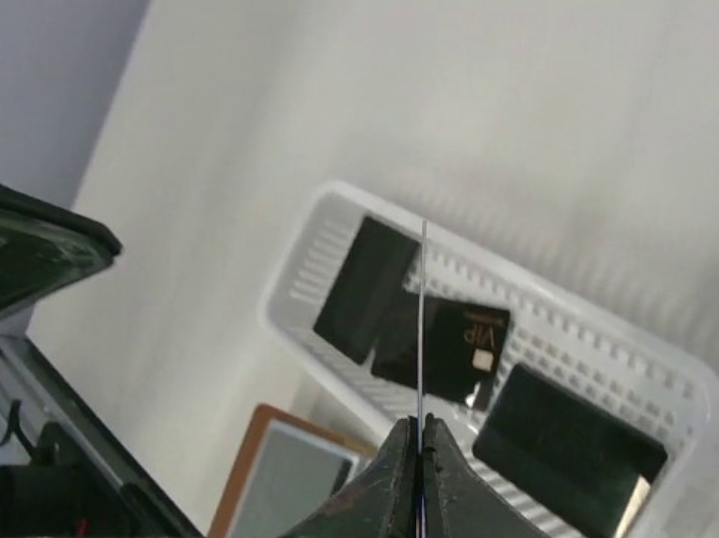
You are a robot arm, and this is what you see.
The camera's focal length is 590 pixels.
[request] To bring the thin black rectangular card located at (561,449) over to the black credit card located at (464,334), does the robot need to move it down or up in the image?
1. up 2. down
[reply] 1
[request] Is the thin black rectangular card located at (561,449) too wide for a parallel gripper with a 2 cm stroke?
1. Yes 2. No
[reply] 1
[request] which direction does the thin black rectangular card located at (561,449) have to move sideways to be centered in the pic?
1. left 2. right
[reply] 1
